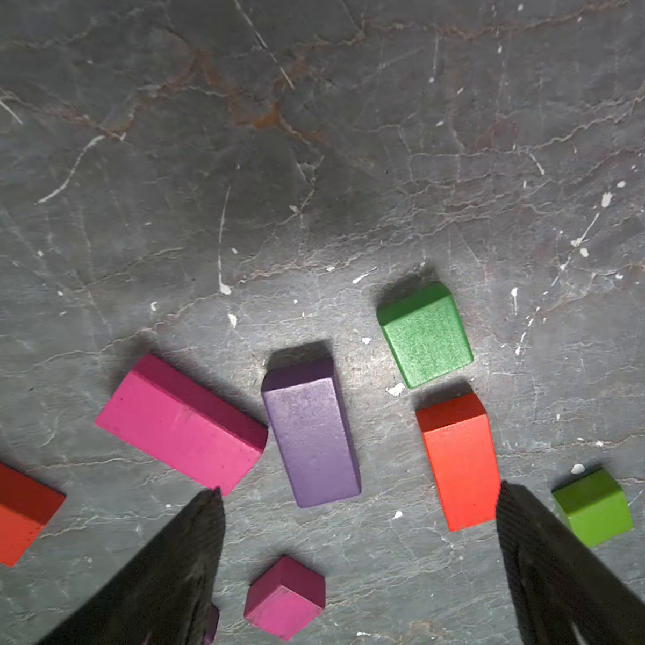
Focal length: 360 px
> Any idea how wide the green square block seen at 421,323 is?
0.028 metres.
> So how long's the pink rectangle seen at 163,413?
0.058 metres.
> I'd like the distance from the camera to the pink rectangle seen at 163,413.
0.138 metres.
